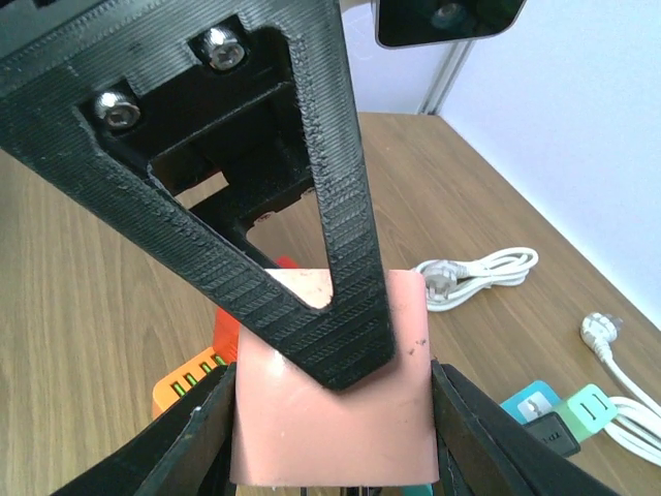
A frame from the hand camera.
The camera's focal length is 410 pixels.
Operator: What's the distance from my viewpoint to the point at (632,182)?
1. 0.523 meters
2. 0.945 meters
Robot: 1
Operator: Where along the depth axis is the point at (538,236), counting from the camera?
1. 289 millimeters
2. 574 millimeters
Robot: 2
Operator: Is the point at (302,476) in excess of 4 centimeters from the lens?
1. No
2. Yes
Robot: 2
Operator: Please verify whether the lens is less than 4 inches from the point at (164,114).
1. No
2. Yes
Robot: 2
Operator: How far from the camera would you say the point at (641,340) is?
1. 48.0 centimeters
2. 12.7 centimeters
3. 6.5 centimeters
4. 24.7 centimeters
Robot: 1
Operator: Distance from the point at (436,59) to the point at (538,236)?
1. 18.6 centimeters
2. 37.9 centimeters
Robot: 2
